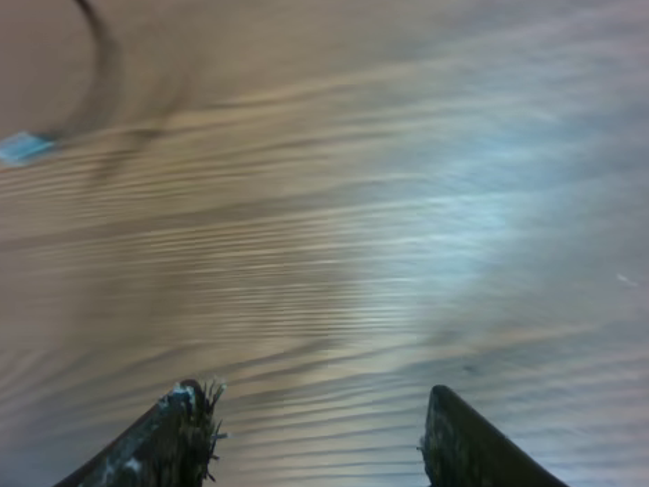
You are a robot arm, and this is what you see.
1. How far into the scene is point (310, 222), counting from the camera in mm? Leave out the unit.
281
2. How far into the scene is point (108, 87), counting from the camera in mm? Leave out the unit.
341
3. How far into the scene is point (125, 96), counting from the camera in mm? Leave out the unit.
335
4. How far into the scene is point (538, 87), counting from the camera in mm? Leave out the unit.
242
